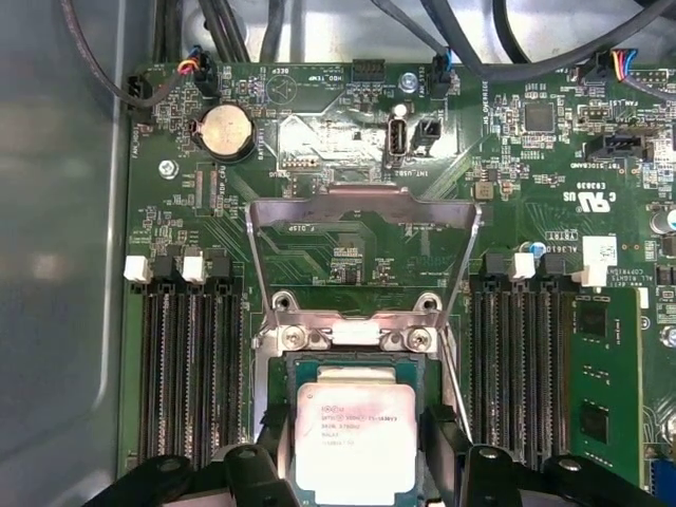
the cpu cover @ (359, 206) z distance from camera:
15.5 centimeters
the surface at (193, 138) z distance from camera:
16.1 centimeters
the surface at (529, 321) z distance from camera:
15.5 centimeters
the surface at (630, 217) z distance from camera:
16.1 centimeters
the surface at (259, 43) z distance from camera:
18.4 centimeters
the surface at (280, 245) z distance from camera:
16.2 centimeters
